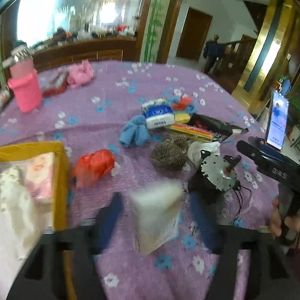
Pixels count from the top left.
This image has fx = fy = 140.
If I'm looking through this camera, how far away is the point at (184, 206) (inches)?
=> The point at (184, 206) sits about 7.0 in away.
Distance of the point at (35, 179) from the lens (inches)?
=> 5.4 in, roughly.
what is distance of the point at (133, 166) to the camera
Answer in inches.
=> About 8.0 in.
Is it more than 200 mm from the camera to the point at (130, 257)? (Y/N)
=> N
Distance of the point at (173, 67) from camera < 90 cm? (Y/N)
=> Y
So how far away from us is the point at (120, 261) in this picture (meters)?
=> It's about 0.123 m away.
